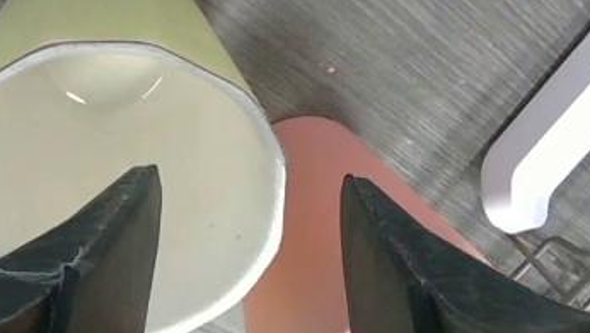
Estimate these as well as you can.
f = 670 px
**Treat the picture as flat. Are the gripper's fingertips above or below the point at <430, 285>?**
Above.

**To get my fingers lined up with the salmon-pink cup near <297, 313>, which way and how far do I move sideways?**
1.3 centimetres to the right.

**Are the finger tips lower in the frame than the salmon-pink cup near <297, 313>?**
No.

